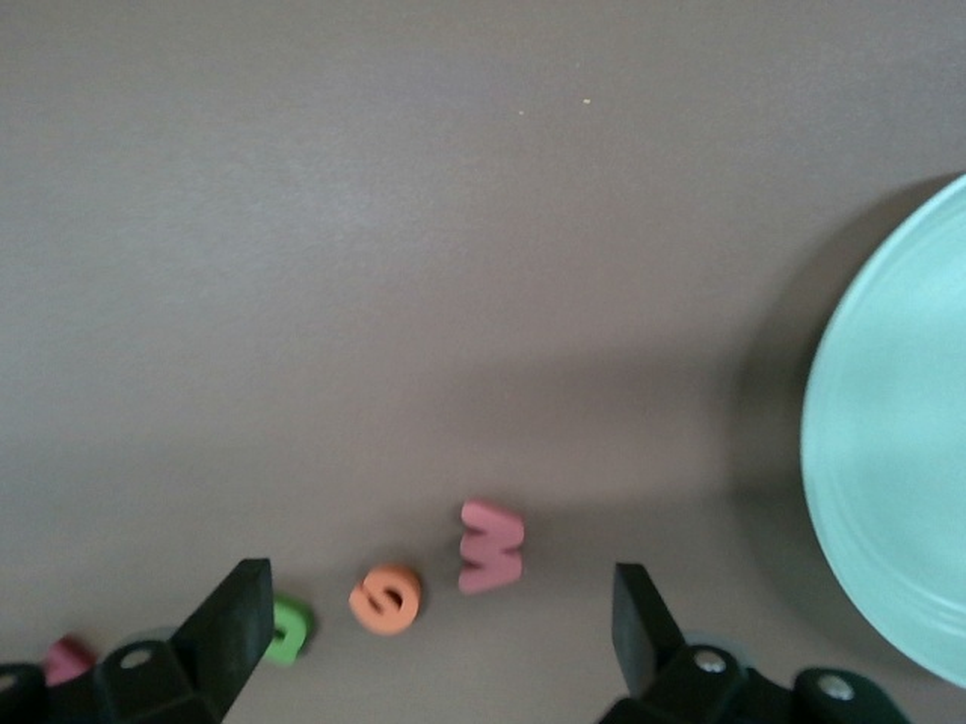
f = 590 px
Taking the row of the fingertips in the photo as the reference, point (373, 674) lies below it.
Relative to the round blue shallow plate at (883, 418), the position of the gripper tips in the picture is lower.
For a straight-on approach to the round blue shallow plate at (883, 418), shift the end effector 15.8 cm right and 3.4 cm up.
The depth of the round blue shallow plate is 21.3 cm.
